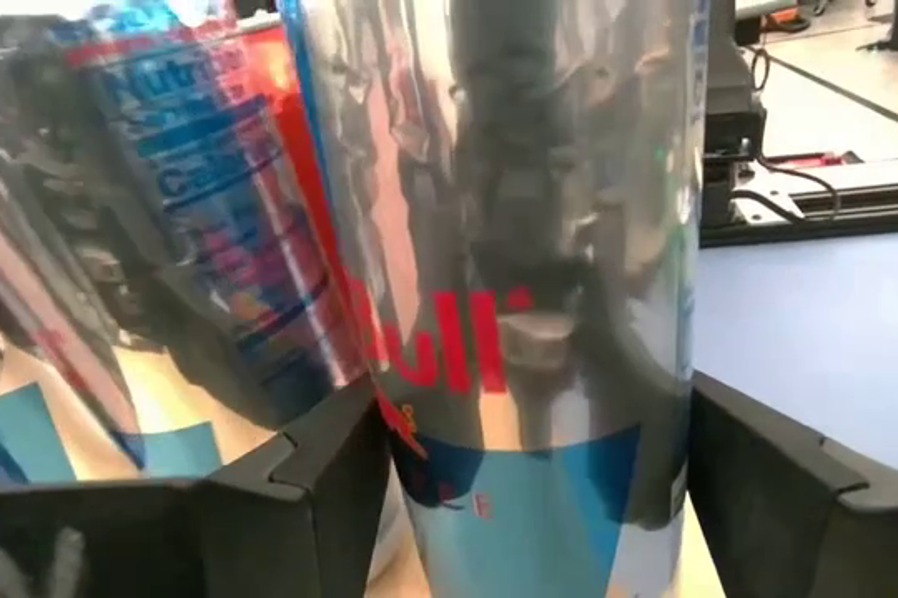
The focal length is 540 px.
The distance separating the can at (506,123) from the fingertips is 6.3 cm.
